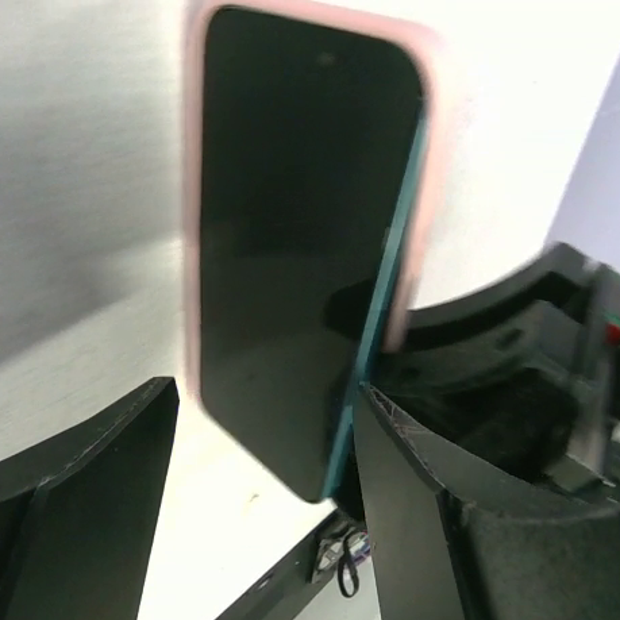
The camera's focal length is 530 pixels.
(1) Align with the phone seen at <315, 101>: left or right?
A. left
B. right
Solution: B
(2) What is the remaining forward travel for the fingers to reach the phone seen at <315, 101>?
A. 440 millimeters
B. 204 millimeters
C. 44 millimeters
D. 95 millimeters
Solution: C
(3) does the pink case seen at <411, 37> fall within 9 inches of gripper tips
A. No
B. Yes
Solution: B
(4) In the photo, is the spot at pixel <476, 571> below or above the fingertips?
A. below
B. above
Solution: A
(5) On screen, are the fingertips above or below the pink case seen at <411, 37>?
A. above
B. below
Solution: B
